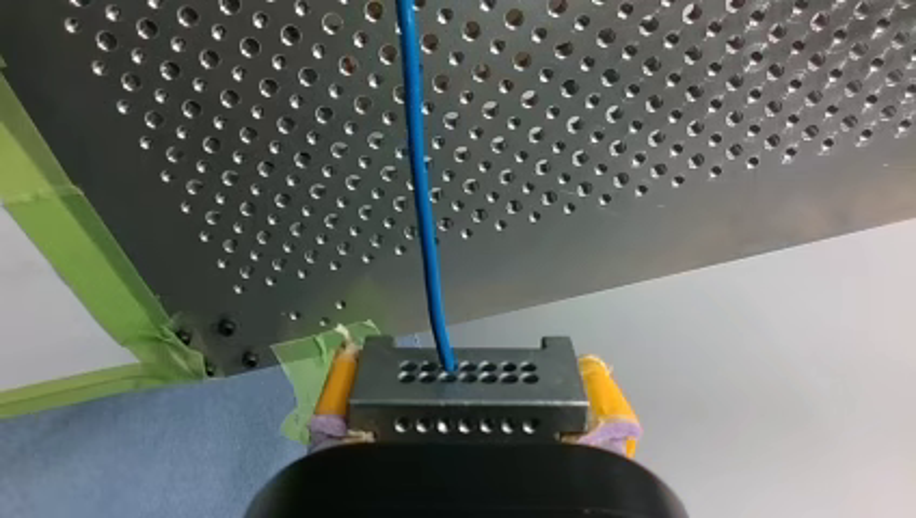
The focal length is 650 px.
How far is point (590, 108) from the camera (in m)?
0.329
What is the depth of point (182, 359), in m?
0.424
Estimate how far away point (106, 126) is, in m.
0.321
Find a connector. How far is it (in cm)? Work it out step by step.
Pixel: (467, 406)
Endpoints: (351, 389), (584, 389)
Apparent size = 584 − 351 = 233 px
Actual size ≈ 4.0 cm
Depth = focal length × actual size / apparent size = 650 × 4.0 / 233 = 11.2 cm
